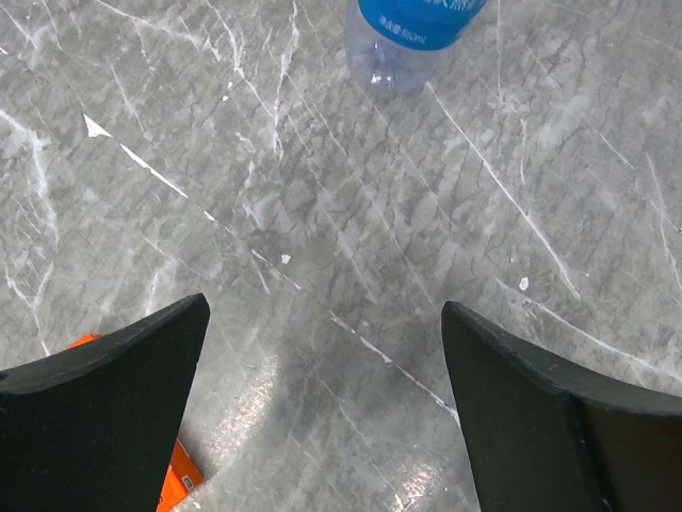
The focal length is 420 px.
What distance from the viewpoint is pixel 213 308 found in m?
0.25

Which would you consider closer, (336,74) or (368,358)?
(368,358)

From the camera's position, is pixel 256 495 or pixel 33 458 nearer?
pixel 33 458

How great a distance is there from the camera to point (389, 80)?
10.20 inches

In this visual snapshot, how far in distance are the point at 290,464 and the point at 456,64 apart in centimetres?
27.2

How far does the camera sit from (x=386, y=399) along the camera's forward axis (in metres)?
0.23

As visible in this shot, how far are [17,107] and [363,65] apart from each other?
0.788ft

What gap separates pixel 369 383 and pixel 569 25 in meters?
0.28

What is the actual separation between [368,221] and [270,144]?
8.3cm

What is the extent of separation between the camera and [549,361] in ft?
0.30

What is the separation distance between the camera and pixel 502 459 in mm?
98

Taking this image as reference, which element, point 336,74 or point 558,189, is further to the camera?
point 336,74

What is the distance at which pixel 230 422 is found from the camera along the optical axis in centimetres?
23.2

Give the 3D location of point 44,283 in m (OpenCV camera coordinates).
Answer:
(-0.182, 0.015, 0.254)

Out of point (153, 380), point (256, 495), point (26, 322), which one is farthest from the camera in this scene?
point (26, 322)

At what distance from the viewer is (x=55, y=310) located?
0.821 ft

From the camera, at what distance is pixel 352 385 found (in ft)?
0.77

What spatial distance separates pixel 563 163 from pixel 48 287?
33.0 centimetres

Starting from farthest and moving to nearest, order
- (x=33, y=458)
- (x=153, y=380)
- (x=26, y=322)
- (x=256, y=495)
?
(x=26, y=322)
(x=256, y=495)
(x=153, y=380)
(x=33, y=458)

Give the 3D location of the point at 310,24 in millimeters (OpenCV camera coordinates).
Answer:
(-21, -167, 295)

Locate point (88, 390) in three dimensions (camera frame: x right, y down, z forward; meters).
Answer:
(-0.049, 0.026, 0.080)

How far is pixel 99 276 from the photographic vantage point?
25.4cm

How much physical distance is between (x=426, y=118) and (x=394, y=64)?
5.1 cm
